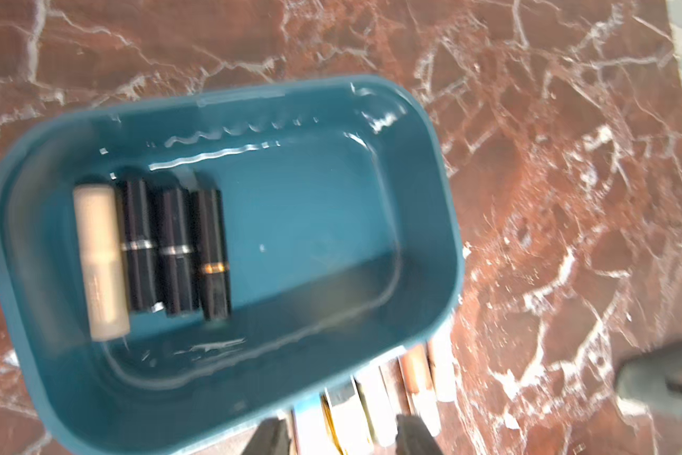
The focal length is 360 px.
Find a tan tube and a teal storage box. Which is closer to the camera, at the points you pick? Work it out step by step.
Tan tube: at (92, 197), depth: about 20.5 cm
Teal storage box: at (321, 159), depth: about 27.6 cm
Comparison: 20.5 < 27.6
Answer: tan tube
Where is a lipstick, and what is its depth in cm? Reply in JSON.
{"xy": [173, 214], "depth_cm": 22.1}
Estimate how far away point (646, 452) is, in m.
0.411
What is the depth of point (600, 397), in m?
0.386
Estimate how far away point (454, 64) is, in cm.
33.2
